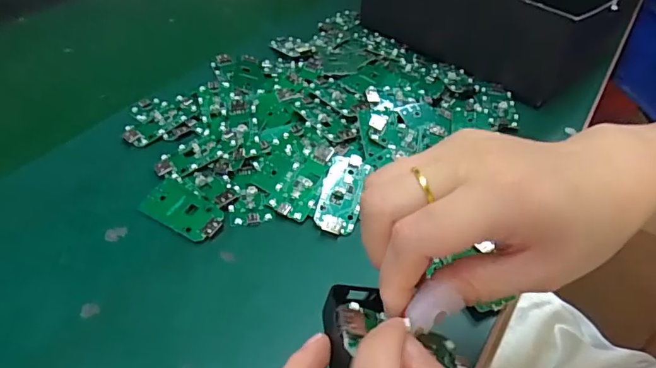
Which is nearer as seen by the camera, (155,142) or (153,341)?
(153,341)

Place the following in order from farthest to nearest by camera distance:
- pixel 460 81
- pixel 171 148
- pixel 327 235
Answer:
pixel 460 81 → pixel 171 148 → pixel 327 235

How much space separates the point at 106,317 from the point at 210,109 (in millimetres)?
198

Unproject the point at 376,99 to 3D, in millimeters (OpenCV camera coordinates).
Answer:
(42, -73, 410)

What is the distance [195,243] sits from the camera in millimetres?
319

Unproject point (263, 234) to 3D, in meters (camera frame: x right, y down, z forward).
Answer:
(-0.044, 0.035, 0.328)

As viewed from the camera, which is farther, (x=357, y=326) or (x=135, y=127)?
(x=135, y=127)

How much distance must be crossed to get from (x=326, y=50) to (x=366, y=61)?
48 millimetres

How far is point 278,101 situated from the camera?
42.2cm

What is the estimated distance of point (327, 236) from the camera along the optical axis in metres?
0.33

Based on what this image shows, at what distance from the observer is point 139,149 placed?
1.260 ft

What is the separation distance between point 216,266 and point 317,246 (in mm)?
68

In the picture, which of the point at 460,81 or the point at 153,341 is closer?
the point at 153,341

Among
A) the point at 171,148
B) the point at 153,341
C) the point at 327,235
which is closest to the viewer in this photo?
the point at 153,341

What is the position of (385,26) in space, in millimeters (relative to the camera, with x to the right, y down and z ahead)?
(65, -179, 539)

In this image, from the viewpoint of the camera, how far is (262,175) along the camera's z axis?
360 millimetres

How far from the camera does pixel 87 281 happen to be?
0.30 m

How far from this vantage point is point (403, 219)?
185 mm

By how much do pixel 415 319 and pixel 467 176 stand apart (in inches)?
2.43

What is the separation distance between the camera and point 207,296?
11.58 inches

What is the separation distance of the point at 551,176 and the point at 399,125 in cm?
21.9

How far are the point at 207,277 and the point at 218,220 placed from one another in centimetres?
4.3

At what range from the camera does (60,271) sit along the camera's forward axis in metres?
0.30
